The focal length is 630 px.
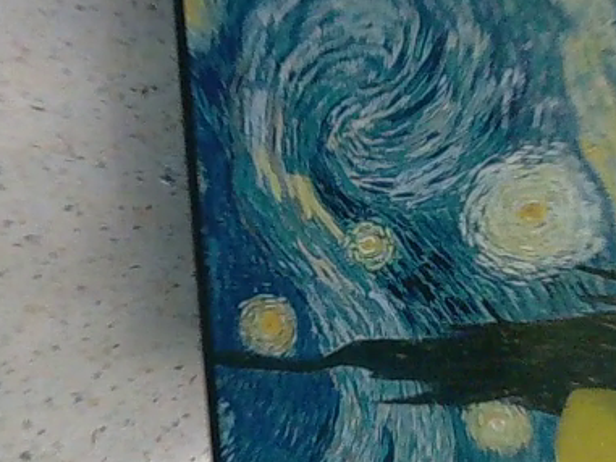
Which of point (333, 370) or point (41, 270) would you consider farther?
point (41, 270)

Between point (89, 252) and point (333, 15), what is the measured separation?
0.129 metres

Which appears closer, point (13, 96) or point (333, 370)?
point (333, 370)

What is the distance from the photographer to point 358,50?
0.512ft

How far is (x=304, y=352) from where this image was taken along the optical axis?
17.0 cm

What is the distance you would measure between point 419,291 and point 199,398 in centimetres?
12.6

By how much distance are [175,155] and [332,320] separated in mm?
105

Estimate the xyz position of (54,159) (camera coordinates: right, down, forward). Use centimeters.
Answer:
(-9.2, -2.6, 21.9)

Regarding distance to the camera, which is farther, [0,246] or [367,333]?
[0,246]

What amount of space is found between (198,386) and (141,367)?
25 mm

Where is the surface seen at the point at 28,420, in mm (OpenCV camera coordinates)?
(-102, 69, 223)

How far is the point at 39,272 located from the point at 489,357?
154 millimetres

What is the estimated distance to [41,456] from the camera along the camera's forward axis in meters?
0.226

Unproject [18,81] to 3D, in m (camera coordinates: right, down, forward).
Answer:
(-0.103, -0.053, 0.211)

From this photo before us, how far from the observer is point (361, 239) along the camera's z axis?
16.4 cm

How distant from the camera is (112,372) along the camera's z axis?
0.235m

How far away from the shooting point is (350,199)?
0.534 feet

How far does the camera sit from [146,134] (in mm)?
233

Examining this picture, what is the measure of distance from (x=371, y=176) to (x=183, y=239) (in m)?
0.106

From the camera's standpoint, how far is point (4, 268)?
0.215 meters

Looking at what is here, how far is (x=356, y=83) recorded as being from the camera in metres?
0.157
